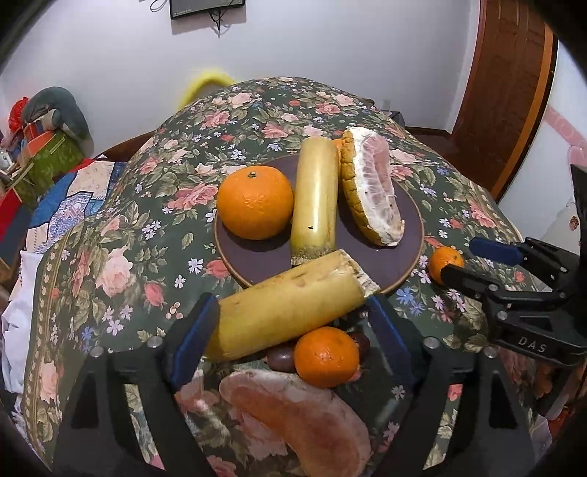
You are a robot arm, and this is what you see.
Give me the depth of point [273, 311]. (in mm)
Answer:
About 111 mm
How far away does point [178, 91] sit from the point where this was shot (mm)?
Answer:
About 994 mm
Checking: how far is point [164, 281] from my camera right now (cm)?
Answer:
About 16.3 cm
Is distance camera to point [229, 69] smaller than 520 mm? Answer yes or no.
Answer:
No
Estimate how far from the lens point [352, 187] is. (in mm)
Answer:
About 178 mm
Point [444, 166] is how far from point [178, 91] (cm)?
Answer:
About 137.5 cm
